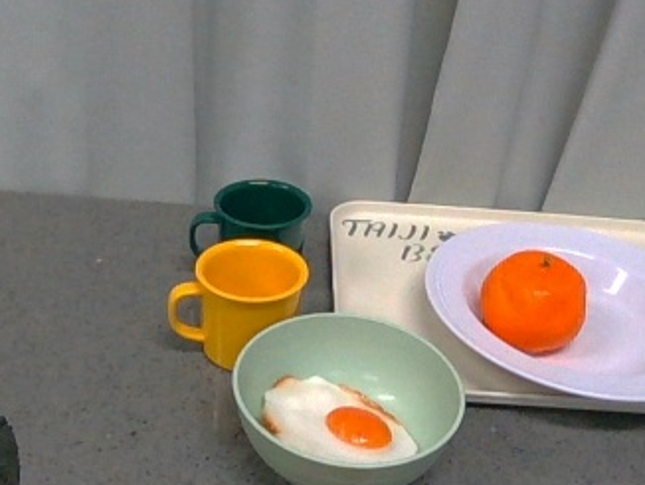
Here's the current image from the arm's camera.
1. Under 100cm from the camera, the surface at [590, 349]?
yes
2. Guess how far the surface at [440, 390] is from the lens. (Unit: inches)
It's 18.9in away.
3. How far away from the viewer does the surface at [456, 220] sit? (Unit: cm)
The camera is 75.6cm from the surface at [456, 220].
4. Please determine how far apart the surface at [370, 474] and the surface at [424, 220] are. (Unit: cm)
About 37.7cm.
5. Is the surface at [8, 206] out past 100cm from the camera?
no
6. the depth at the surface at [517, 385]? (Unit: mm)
Its depth is about 559mm.
